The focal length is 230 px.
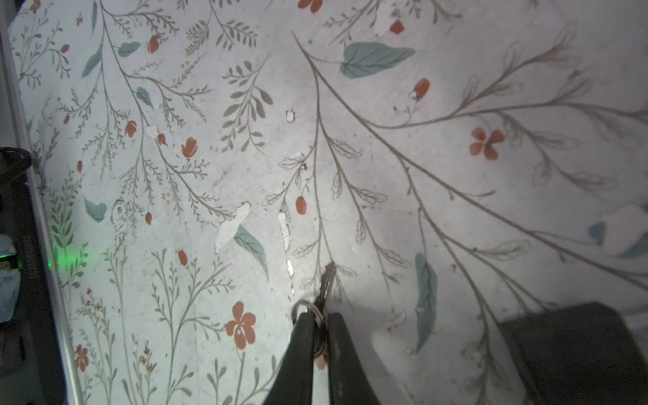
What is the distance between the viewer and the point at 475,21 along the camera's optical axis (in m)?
0.092

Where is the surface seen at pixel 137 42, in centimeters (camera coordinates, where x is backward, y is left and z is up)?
(-16.1, 13.2, 10.3)

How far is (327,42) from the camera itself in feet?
0.370

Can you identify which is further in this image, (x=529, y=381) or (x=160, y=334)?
(x=160, y=334)

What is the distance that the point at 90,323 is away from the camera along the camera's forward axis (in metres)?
0.149

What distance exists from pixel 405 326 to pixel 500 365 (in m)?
0.032

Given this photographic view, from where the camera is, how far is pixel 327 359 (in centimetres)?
9.9

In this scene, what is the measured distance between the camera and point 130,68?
160mm

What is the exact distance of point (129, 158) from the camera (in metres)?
0.152

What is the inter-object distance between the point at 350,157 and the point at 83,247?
0.641ft

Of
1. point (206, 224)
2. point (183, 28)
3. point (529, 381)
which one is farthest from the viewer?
point (183, 28)

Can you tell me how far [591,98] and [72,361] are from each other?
0.988 ft

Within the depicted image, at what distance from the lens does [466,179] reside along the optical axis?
88 mm

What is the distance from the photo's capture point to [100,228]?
155 mm

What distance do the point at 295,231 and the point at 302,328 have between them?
1.59 inches

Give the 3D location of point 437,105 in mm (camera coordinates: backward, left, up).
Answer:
(-94, -48, 36)
